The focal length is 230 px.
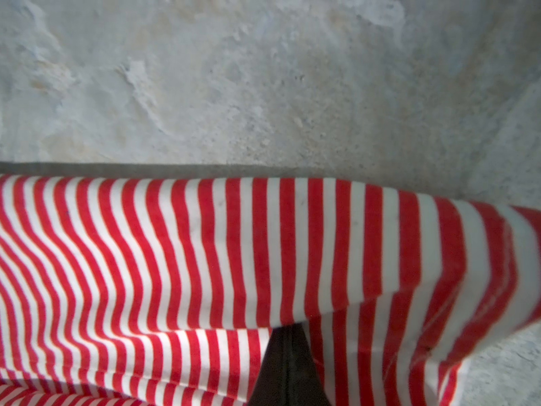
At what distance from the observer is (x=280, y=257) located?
0.266 feet

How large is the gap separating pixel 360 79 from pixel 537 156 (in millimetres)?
57

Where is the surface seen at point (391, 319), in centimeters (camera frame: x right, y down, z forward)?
(4.3, 3.9, 7.9)

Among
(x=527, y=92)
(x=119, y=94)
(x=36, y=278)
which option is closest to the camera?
(x=527, y=92)

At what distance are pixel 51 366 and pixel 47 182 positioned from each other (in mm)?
97

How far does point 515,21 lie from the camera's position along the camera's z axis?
5.5 centimetres

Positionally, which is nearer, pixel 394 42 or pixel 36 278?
pixel 394 42

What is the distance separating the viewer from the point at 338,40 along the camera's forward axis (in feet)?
0.213

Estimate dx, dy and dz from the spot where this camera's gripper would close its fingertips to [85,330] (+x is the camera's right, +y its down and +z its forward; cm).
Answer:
(-9.1, 0.6, 1.8)

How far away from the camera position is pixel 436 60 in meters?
0.061

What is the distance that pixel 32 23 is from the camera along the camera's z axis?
0.082 m

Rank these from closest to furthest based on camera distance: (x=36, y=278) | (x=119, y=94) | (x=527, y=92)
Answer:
(x=527, y=92) → (x=119, y=94) → (x=36, y=278)

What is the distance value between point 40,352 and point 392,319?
0.168 metres

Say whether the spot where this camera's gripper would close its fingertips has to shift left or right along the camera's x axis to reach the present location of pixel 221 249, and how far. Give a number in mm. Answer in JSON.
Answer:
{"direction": "left", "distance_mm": 23}

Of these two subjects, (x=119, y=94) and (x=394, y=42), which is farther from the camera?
(x=119, y=94)

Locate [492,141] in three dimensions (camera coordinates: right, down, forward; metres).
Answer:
(0.067, -0.017, 0.064)

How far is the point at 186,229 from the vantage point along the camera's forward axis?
0.279 feet

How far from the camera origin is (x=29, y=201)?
0.306 feet

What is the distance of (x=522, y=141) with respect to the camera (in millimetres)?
62

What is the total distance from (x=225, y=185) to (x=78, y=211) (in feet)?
0.189

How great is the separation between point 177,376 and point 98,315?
0.144 feet

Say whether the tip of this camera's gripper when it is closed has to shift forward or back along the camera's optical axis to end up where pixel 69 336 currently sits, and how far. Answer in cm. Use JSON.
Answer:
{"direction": "forward", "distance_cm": 2.2}

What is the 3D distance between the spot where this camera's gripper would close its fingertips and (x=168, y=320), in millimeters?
48

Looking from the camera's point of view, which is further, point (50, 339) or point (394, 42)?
point (50, 339)

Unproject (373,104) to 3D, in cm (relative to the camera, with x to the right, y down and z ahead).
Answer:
(3.2, -2.8, 6.8)

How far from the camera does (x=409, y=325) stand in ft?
0.257
